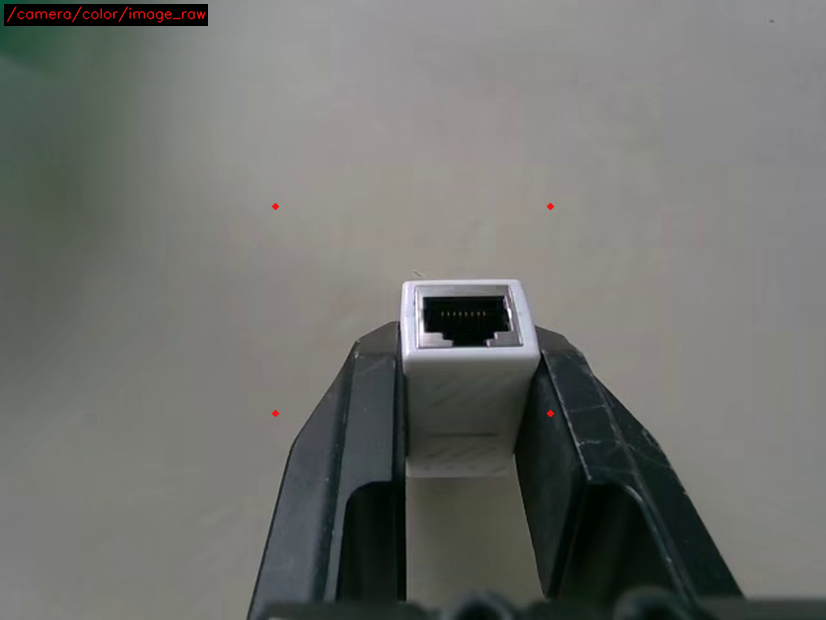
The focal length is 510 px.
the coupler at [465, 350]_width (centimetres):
1.9
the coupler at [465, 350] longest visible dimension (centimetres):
3.5
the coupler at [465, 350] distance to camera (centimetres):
7.6
